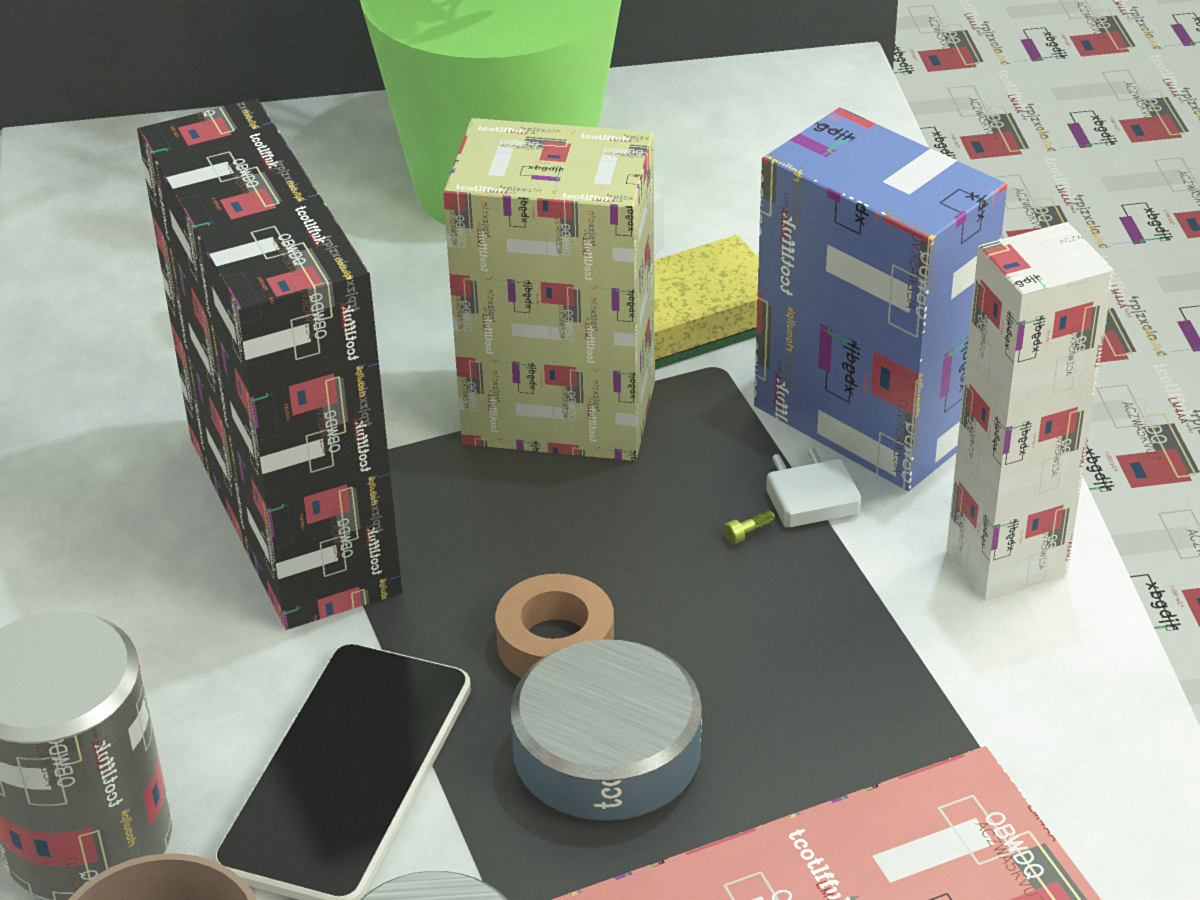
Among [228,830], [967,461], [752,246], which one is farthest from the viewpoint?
[752,246]

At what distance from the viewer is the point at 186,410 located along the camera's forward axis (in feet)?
4.046

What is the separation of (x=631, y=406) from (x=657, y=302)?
0.329ft

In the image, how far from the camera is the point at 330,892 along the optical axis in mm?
1011

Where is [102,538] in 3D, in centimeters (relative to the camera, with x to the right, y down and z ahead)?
(-25.0, 4.5, 119.5)

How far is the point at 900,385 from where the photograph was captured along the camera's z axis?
3.846 feet

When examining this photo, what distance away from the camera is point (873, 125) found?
3.866ft

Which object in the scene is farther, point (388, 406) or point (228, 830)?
point (388, 406)

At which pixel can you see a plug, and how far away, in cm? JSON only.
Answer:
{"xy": [812, 491], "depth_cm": 119.0}

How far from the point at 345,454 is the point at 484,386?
0.142m

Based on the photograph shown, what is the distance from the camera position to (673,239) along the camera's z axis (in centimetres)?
138.0

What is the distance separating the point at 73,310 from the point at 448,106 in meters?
0.242

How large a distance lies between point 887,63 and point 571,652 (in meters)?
0.591

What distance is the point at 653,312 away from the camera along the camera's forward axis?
4.080 feet

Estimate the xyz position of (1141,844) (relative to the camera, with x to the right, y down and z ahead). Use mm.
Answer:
(236, 172, 1034)

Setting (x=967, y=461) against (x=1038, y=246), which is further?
(x=967, y=461)

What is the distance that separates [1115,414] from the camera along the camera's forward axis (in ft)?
7.930

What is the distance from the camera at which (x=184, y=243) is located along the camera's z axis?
109.1cm
